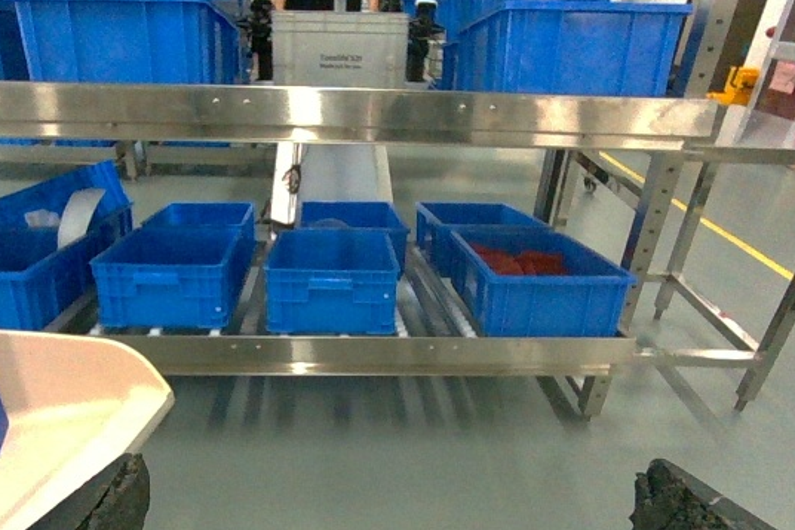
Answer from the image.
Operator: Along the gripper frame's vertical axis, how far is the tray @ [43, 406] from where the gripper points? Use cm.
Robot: 11.4 down
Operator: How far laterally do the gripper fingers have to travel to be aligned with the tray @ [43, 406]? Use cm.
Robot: 16.2 left
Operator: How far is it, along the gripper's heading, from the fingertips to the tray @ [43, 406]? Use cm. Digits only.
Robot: 17.2
